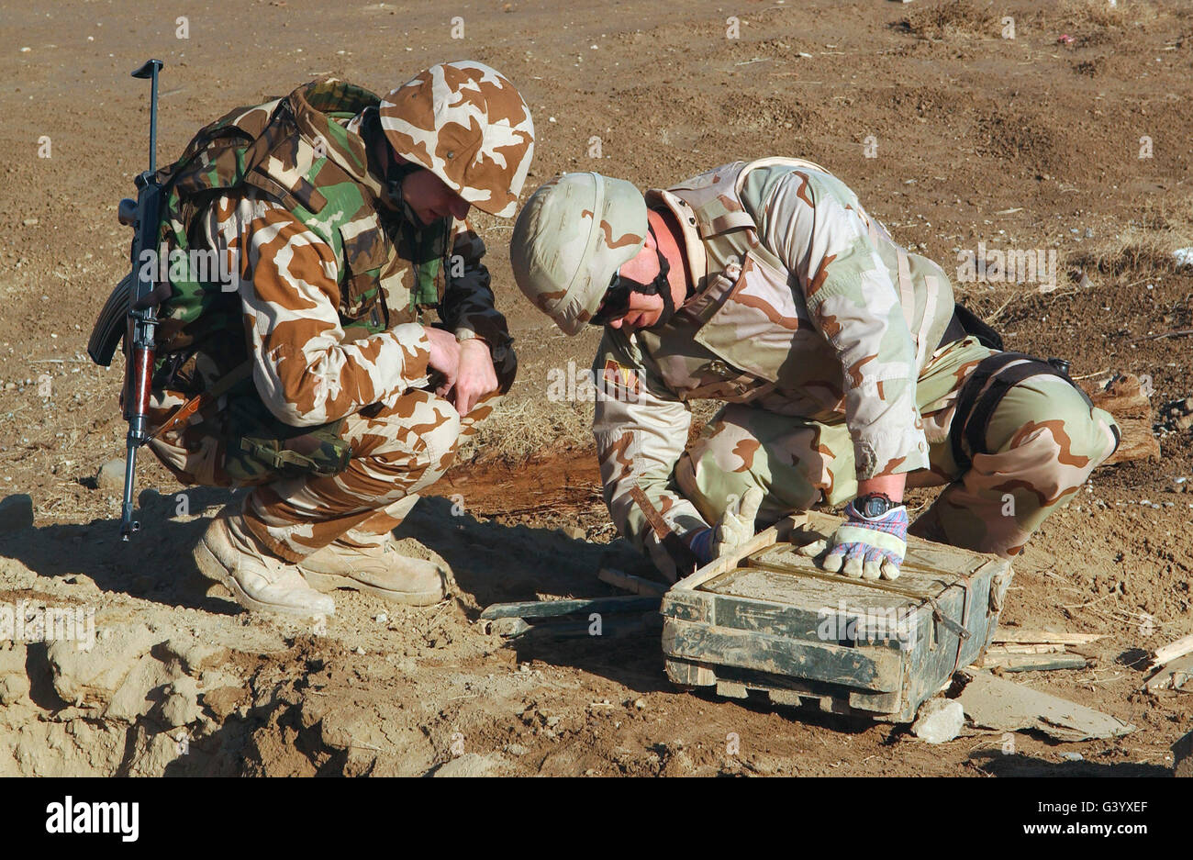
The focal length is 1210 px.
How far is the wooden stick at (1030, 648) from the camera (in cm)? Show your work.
Edge pixels: (987, 648), (1065, 649)
Physical size ≈ 24.4 cm
Apparent size = √((1065 - 987)² + (649 - 648)²) = 78 px
Depth = focal length · physical size / apparent size = 1210 · 24.4 / 78 = 378.5 cm
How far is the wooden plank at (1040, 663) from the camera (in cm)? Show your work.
Edge pixels: (982, 664), (1087, 663)
Physical size ≈ 31.8 cm
Apparent size = √((1087 - 982)² + (664 - 663)²) = 105 px
Depth = focal length · physical size / apparent size = 1210 · 31.8 / 105 = 366.5 cm
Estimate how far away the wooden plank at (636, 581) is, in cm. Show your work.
Edge pixels: (598, 573), (663, 594)
Physical size ≈ 23.2 cm
Apparent size = √((663 - 598)² + (594 - 573)²) = 68 px
Depth = focal length · physical size / apparent size = 1210 · 23.2 / 68 = 412.8 cm
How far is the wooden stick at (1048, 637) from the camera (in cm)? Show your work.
Edge pixels: (993, 636), (1100, 639)
Physical size ≈ 33.7 cm
Apparent size = √((1100 - 993)² + (639 - 636)²) = 107 px
Depth = focal length · physical size / apparent size = 1210 · 33.7 / 107 = 381.1 cm
